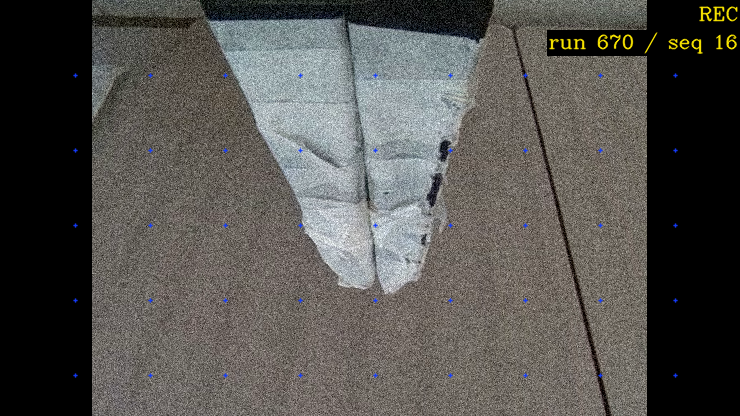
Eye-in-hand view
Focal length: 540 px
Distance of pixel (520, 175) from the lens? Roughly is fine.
0.48 meters
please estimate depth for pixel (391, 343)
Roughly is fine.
0.36 meters
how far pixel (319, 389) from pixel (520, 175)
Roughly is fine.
0.26 meters
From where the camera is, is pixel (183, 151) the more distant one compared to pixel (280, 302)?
Yes
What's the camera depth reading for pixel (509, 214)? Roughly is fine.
0.45 meters
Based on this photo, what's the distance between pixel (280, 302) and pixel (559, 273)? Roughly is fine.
0.21 meters
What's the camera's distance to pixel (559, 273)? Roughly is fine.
0.40 meters
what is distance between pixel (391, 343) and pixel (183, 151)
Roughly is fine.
0.29 meters
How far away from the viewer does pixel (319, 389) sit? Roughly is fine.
0.34 meters
